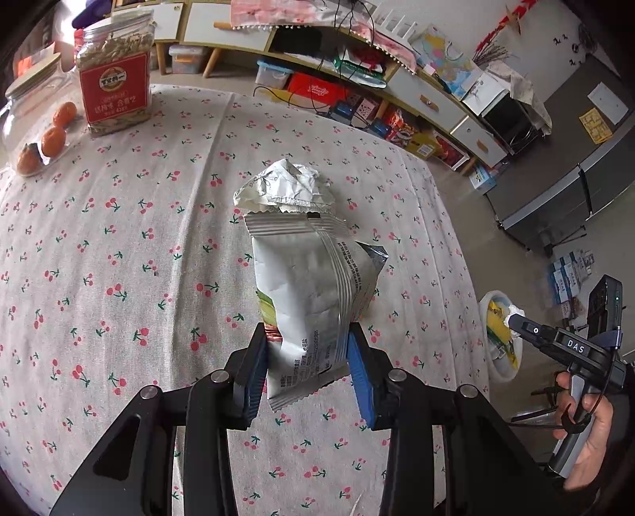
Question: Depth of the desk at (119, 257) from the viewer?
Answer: 0.167 metres

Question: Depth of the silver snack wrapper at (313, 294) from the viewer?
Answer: 0.096 metres

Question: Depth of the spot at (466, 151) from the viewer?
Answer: 1.288 metres

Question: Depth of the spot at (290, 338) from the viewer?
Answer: 0.100 metres

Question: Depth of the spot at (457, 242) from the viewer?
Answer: 0.397 metres

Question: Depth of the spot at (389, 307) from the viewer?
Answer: 0.263 metres

